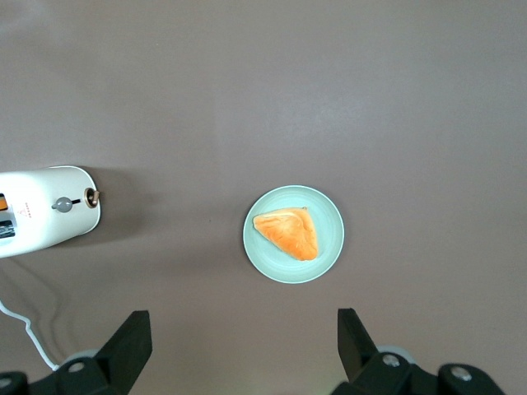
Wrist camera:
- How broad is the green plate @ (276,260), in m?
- 0.20 meters
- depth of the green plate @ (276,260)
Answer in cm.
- 64 centimeters
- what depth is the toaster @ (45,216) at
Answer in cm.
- 48 centimeters
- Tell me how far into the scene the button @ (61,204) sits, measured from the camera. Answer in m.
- 0.49 meters
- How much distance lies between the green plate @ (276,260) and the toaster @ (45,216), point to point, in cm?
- 40 centimeters
